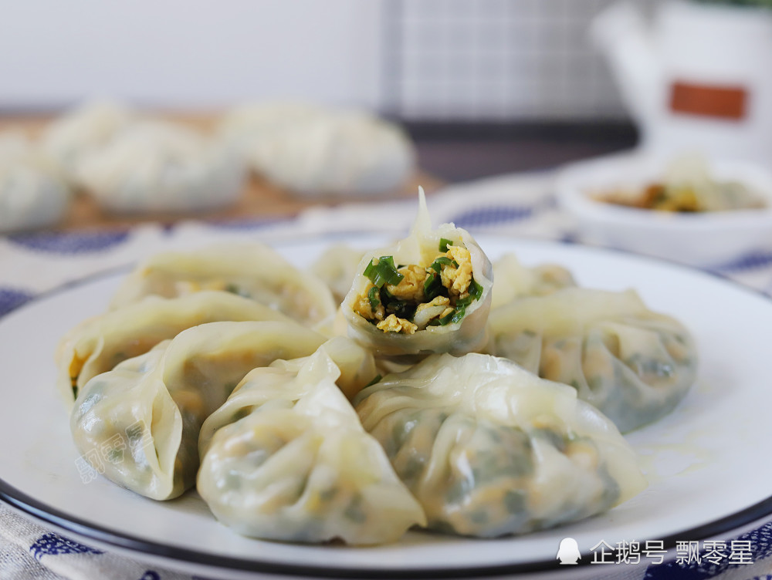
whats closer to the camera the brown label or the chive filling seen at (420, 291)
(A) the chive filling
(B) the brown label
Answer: (A) the chive filling
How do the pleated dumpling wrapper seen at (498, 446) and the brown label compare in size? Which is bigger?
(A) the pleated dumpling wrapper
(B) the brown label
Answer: (A) the pleated dumpling wrapper
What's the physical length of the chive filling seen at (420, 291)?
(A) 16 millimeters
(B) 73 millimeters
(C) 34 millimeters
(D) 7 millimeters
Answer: (C) 34 millimeters
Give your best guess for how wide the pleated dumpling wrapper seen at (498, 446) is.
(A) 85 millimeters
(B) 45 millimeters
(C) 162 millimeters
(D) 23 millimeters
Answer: (B) 45 millimeters
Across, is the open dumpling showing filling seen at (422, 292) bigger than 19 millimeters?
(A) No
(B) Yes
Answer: (B) Yes
